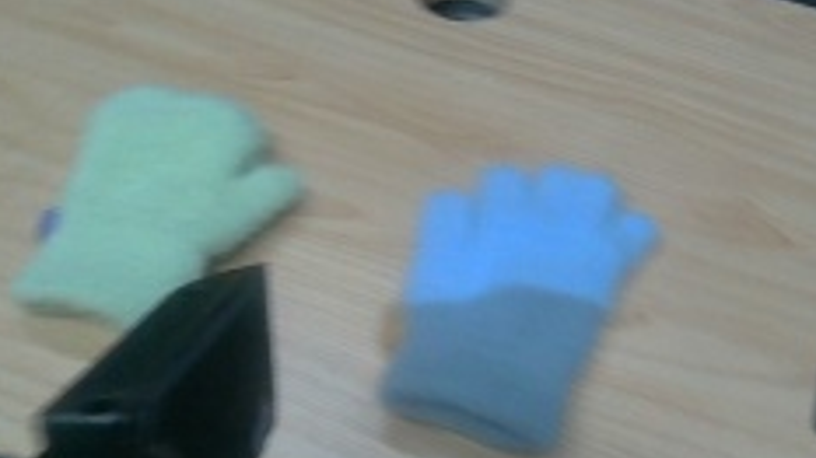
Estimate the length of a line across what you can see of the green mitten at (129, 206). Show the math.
Physical size ≈ 10.7 cm
Opposite edges: (12, 296), (252, 113)
Size in the image = √((252 − 12)² + (296 − 113)²) = 302 px
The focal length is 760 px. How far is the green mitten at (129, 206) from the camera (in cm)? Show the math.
Depth = focal length × physical size / size in the image = 760 × 10.7 / 302 = 26.9 cm
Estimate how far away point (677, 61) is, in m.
0.375
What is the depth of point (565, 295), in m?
0.264
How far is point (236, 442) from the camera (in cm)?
8.3
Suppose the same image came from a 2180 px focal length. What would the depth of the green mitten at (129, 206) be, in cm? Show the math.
Depth = focal length × physical size / size in the image = 2180 × 10.7 / 302 = 77.2 cm
